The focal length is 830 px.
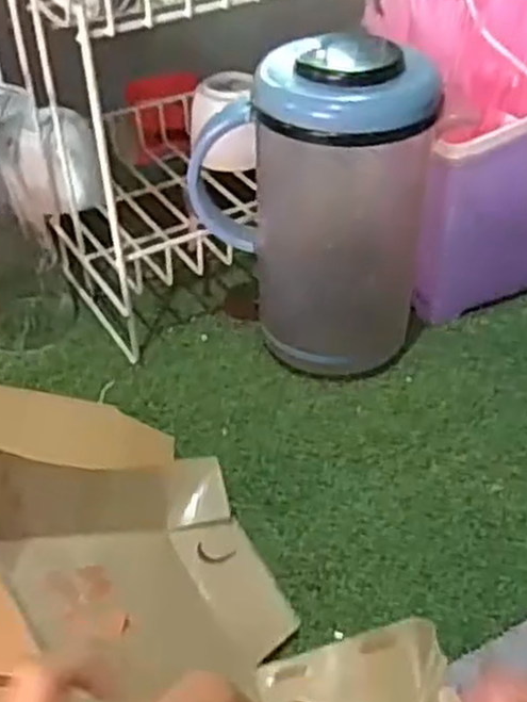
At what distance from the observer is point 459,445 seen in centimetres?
58.4

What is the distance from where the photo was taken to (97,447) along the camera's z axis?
494 millimetres

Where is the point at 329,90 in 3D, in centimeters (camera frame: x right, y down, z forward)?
(4.1, -16.3, 53.3)

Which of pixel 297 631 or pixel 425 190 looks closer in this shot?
pixel 297 631

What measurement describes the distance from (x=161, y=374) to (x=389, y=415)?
0.586 feet

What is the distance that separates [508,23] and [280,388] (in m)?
0.294

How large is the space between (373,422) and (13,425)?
0.844 ft

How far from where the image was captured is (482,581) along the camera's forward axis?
0.496 m

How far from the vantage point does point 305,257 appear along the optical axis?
59.5cm

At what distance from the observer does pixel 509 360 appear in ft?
2.149

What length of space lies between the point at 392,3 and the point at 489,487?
33.8cm

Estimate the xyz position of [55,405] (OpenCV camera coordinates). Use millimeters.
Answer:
(-129, 34, 512)

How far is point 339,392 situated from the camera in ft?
2.072

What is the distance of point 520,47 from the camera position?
1.881 feet

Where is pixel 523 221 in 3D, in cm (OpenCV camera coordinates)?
(20.6, -10.2, 67.5)

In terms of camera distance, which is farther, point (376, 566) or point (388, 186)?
point (388, 186)

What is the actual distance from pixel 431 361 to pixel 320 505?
0.172 meters

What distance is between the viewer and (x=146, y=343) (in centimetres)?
67.7

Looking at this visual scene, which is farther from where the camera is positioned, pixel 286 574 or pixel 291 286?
pixel 291 286

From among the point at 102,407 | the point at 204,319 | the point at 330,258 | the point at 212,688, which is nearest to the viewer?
the point at 212,688

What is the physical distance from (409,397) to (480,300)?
0.128m

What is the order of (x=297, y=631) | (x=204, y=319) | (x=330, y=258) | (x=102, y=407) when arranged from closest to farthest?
(x=297, y=631) → (x=102, y=407) → (x=330, y=258) → (x=204, y=319)

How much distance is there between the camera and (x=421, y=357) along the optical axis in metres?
0.659
